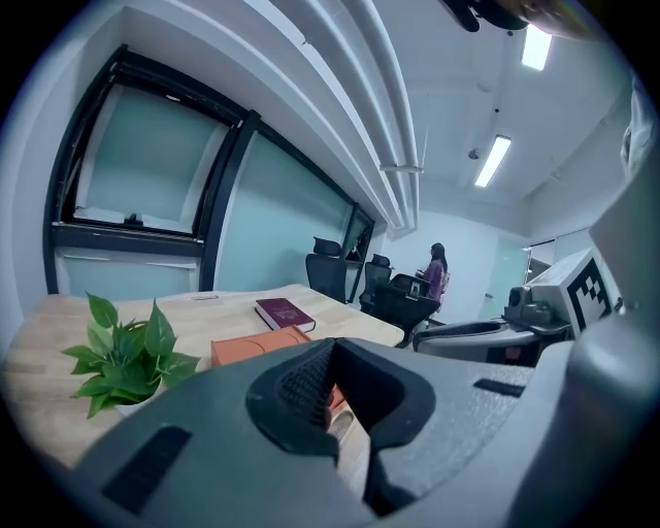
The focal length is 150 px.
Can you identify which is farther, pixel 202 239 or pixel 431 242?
pixel 431 242

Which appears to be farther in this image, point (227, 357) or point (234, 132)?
point (234, 132)

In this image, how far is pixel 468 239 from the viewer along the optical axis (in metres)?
2.881

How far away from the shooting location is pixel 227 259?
0.972 meters

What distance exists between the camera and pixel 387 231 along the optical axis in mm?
2997

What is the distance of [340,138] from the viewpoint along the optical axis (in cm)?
107.2

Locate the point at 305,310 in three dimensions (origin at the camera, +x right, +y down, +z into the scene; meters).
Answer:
(-0.134, 0.241, 0.756)

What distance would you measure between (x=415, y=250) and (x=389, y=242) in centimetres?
65.8

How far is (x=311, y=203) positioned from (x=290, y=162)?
18.17 inches

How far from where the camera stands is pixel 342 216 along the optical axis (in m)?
2.087

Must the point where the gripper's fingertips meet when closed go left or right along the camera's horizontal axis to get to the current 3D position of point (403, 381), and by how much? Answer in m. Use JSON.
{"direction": "right", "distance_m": 0.020}

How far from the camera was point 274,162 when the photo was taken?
40.70 inches

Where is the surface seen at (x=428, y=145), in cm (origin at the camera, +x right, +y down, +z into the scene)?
(168.3, -205.9, 209.8)

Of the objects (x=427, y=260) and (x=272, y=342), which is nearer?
(x=272, y=342)

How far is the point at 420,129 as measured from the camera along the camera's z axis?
5.614 feet

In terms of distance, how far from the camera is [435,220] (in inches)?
126.41

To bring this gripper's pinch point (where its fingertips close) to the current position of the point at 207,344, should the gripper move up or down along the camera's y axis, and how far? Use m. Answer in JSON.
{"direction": "down", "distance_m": 0.177}

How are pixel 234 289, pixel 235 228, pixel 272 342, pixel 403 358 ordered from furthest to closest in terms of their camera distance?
pixel 234 289, pixel 235 228, pixel 272 342, pixel 403 358

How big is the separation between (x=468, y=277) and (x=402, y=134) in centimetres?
344.0

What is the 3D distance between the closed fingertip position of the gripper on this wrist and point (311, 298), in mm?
870

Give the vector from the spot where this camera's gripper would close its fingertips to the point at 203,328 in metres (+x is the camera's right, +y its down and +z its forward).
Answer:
(-0.415, 0.154, 0.280)

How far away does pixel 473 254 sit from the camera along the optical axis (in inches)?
110.76

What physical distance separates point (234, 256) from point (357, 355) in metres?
1.177

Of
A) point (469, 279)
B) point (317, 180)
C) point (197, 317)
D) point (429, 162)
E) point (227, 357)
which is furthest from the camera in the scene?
point (469, 279)

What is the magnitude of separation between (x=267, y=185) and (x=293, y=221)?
0.405 metres

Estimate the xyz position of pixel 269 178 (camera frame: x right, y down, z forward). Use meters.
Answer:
(-0.476, -0.639, 1.052)

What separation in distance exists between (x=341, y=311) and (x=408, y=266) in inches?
120.43
